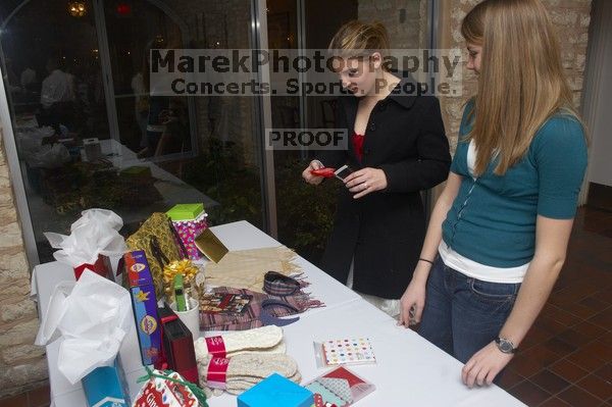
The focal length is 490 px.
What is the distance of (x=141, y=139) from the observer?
10.2 ft

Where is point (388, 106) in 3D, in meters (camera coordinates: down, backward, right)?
(-0.37, -1.88, 0.32)

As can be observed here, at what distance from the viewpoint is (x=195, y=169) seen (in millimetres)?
3369

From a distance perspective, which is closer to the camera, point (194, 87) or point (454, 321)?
point (454, 321)

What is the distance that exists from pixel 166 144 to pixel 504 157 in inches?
98.3

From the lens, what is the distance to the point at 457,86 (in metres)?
3.63

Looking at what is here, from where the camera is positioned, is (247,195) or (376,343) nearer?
(376,343)

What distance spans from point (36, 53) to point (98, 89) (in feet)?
1.22

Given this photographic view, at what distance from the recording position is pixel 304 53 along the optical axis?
4.68m

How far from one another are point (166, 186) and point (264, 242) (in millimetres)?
1370

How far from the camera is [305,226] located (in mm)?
3984

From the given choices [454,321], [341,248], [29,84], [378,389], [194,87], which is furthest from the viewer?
[194,87]

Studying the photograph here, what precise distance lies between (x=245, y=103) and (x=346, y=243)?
155cm

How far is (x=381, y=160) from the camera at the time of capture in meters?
1.92

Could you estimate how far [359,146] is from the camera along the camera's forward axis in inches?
77.8

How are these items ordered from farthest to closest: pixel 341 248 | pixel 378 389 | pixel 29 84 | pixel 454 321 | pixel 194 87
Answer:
pixel 194 87
pixel 29 84
pixel 341 248
pixel 454 321
pixel 378 389

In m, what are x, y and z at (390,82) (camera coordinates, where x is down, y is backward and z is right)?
(-0.47, -1.89, 0.33)

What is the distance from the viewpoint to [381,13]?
12.7ft

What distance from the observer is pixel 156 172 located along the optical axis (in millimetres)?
3172

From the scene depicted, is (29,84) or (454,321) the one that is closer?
(454,321)

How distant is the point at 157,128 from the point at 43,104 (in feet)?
2.31

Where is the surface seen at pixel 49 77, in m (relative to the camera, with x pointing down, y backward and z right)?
(-0.67, -2.59, -1.36)

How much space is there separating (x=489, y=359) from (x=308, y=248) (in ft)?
9.47
